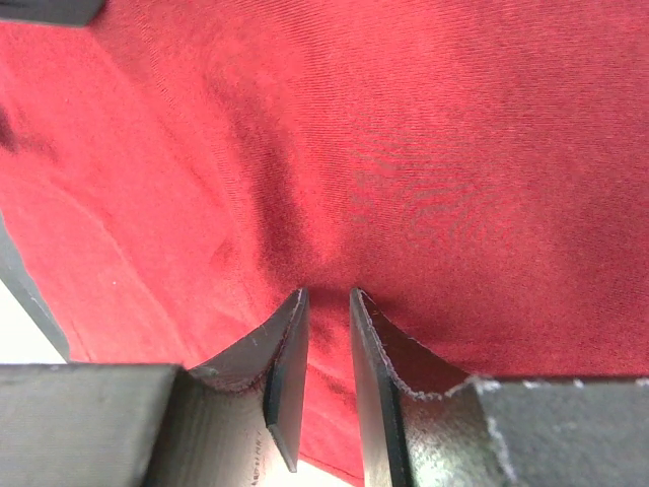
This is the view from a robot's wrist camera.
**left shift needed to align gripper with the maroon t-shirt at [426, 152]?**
No.

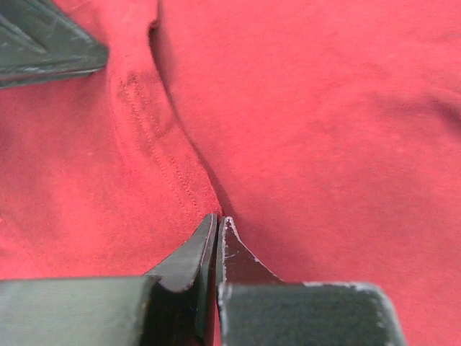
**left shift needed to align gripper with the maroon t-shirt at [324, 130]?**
No.

